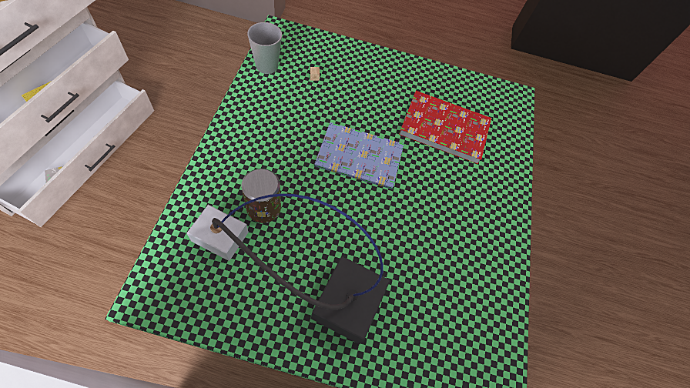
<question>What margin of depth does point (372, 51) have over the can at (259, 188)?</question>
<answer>around 0.370 meters</answer>
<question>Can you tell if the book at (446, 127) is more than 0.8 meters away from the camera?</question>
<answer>yes</answer>
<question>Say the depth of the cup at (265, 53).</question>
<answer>around 0.998 meters</answer>
